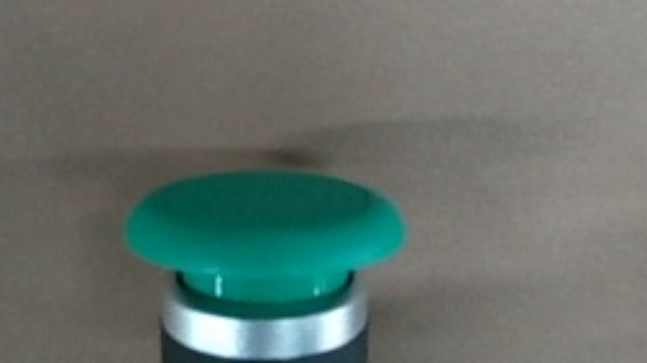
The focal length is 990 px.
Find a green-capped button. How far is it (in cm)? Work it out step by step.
Pixel: (272, 241)
Opposite edges: (129, 242), (400, 242)
Size in pixels = 400 − 129 = 271 px
True size ≈ 3.7 cm
Depth = focal length × true size / size in pixels = 990 × 3.7 / 271 = 13.5 cm
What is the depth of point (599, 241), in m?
0.171
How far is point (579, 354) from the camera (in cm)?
17.8
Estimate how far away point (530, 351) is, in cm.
17.8
